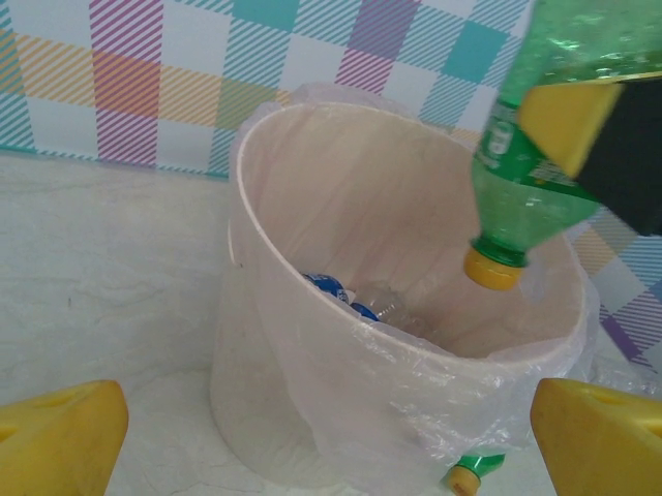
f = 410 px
Pixel (x=24, y=23) closer than 80 cm to the lens? Answer in JSON.
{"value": true}
I need to know which of pixel (x=457, y=316) and pixel (x=393, y=96) is farther from the camera. Answer in JSON.
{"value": "pixel (x=393, y=96)"}
What depth does the camera see pixel (x=66, y=265) at in cm? Roughly is fine. Answer in JSON.
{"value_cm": 50}
